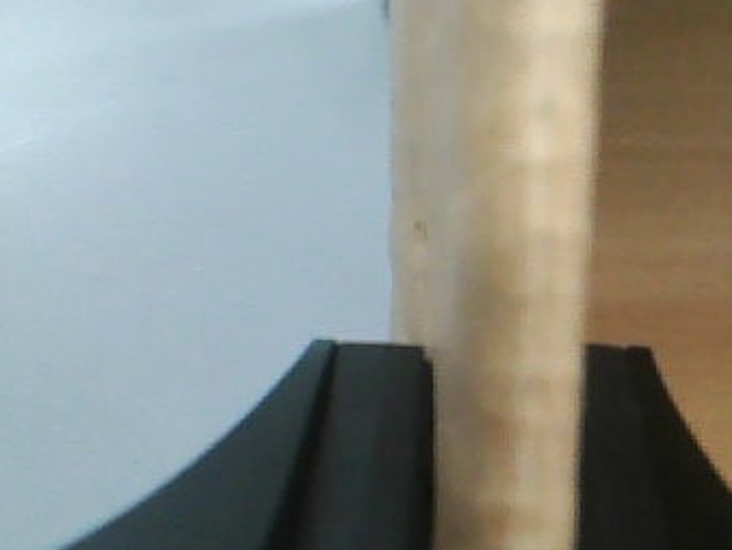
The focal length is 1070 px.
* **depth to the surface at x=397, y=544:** 87 mm
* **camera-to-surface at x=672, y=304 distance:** 309 mm
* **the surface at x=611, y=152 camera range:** 314 mm
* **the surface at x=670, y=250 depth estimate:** 310 mm
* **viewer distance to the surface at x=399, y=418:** 101 mm
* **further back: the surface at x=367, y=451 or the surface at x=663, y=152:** the surface at x=663, y=152
